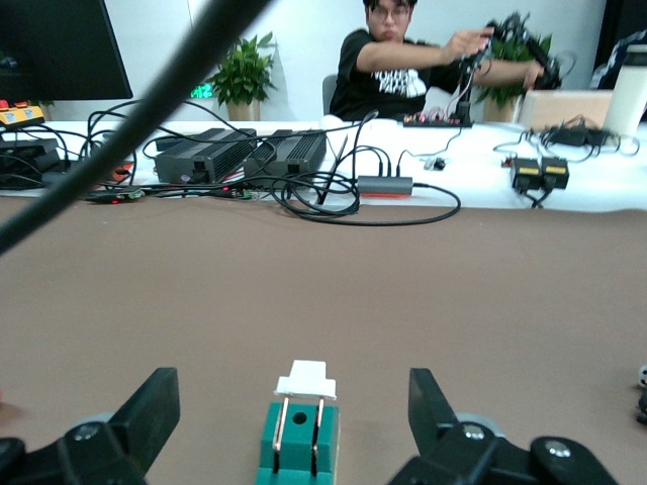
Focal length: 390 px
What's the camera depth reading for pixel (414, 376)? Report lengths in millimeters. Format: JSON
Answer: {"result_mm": 143}
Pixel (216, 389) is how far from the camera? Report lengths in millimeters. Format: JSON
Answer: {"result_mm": 316}
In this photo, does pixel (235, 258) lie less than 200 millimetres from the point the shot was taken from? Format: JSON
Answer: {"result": false}
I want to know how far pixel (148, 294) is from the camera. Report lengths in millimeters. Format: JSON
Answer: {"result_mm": 433}
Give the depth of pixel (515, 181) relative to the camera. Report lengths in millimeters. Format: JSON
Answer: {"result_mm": 707}
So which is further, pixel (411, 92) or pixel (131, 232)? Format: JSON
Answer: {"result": "pixel (411, 92)"}
